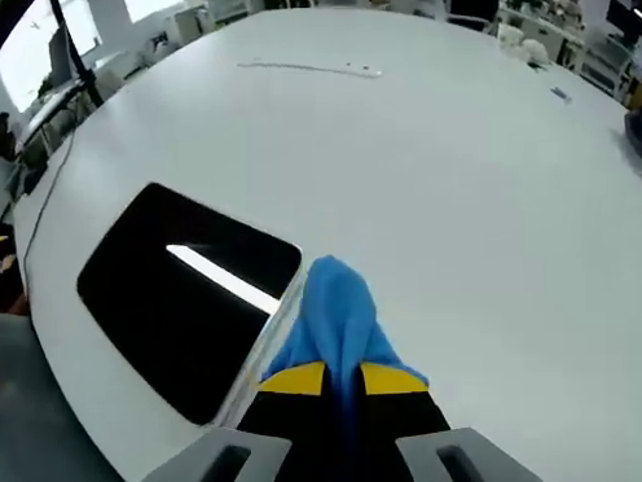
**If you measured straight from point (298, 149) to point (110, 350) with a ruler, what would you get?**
Approximately 27 cm.

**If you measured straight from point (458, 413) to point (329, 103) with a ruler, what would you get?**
Approximately 35 cm.

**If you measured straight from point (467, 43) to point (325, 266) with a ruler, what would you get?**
Approximately 72 cm.

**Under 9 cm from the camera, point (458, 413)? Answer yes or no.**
No.

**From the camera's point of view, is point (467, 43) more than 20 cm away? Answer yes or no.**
Yes.

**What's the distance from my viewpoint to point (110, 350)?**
Approximately 17 cm.

